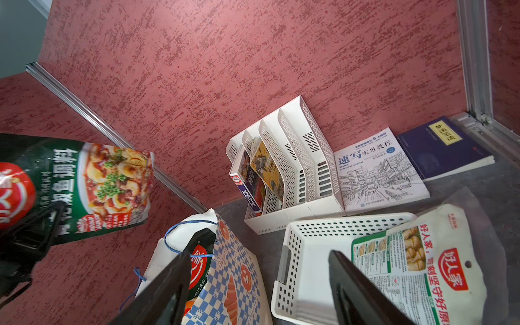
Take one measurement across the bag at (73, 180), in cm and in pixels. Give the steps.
Real size ≈ 17.3 cm
Opposite edges: (69, 241), (77, 141)
Apparent size = √((77 − 69)² + (241 − 141)²) = 100 px
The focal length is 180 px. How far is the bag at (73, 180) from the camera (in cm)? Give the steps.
Depth = focal length × real size ÷ apparent size = 180 × 17.3 ÷ 100 = 31.1 cm
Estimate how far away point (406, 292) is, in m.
0.291
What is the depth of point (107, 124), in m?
0.832
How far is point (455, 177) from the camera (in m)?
0.421
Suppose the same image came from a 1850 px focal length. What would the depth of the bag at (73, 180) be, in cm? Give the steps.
Depth = focal length × real size ÷ apparent size = 1850 × 17.3 ÷ 100 = 320.1 cm
